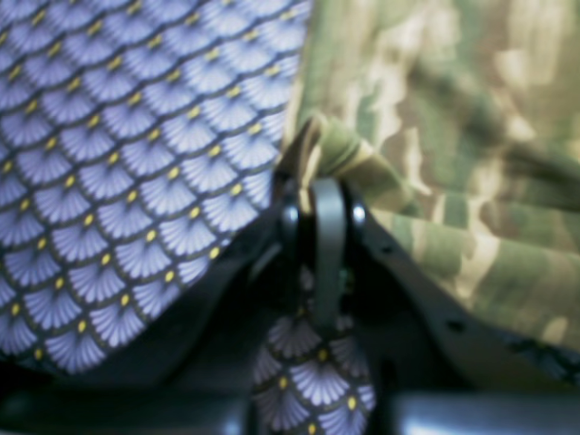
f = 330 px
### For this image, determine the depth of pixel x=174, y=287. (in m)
It's roughly 0.197m from the lens.

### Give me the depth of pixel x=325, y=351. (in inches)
The camera is 7.3in from pixel x=325, y=351.

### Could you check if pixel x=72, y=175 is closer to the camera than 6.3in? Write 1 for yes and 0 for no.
0

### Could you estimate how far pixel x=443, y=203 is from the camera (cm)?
The camera is 17.6cm from pixel x=443, y=203.

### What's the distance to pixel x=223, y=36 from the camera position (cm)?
It's roughly 21.6cm from the lens.

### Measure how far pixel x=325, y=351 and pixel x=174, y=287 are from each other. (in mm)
Approximately 95mm.

